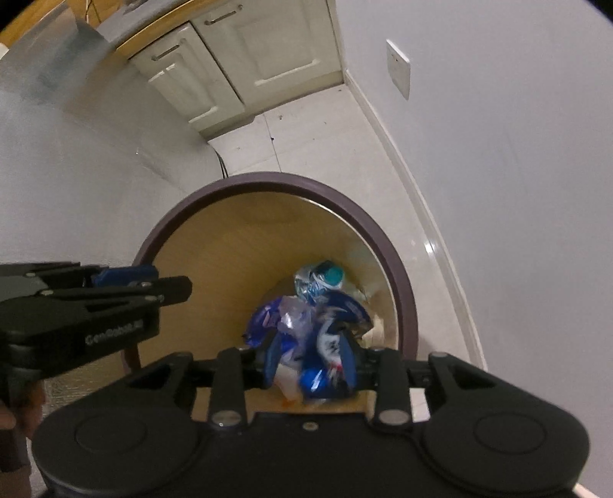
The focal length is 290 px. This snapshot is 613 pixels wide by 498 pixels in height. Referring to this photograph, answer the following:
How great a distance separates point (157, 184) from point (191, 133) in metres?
0.29

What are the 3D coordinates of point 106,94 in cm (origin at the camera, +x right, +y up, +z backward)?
(-40.2, 33.5, -36.8)

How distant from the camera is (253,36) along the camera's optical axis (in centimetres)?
56.9

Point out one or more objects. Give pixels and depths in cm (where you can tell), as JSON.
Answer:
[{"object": "teal cap", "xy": [333, 274]}, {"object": "cream cabinet doors", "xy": [268, 50], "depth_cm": 63.2}, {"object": "grey wall", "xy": [517, 192], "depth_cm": 26.6}]

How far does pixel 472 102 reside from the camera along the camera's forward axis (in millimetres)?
274

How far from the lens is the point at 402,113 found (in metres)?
0.53

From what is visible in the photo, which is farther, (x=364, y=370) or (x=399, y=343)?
(x=399, y=343)

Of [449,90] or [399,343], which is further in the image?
[449,90]

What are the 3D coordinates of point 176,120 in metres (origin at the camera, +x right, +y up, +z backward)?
(-0.365, 0.390, -0.627)

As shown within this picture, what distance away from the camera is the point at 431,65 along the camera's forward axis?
316mm

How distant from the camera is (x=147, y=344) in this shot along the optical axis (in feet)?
0.75

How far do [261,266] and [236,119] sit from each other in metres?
0.74

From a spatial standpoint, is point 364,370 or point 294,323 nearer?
point 364,370

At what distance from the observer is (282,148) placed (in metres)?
0.82

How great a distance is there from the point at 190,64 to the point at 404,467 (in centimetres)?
86.8

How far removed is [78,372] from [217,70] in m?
0.79

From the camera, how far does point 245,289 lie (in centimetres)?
36.0

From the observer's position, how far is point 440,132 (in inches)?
15.98
